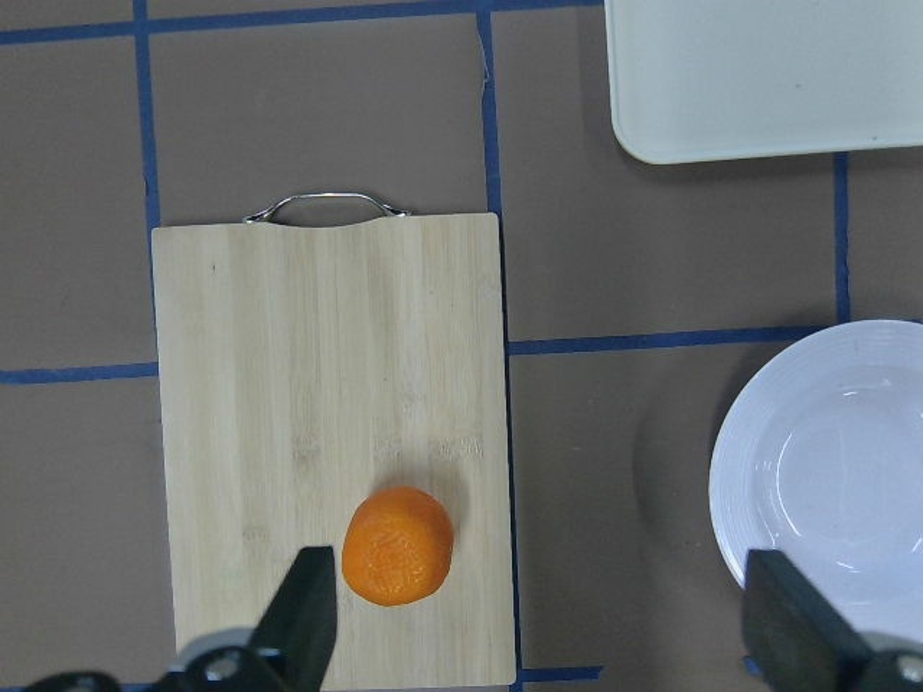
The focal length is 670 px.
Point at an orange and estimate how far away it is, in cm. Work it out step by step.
Position in the image: (398, 541)
Opposite edges: (398, 486), (398, 604)
Size in the image = 604 - 486 = 118 px
True size ~ 7.3 cm
Distance = focal length * true size / size in the image = 670 * 7.3 / 118 = 41.4 cm
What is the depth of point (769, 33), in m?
0.46
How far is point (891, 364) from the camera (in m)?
0.44
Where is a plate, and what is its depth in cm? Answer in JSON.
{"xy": [815, 479], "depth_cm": 46.9}
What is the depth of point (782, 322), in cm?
47.0
